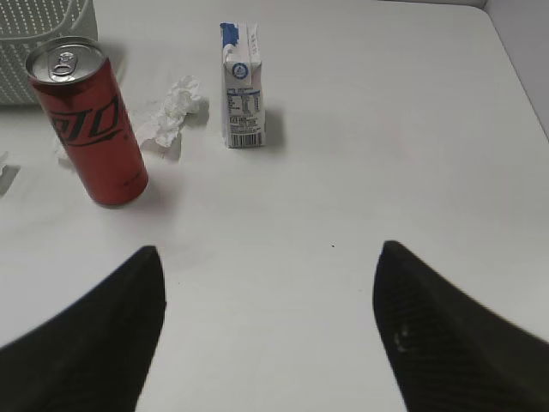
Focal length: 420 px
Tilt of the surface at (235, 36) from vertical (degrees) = 79
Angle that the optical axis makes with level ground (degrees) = 54
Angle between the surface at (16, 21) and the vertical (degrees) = 18
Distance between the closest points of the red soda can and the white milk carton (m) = 0.083
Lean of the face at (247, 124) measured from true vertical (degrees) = 0
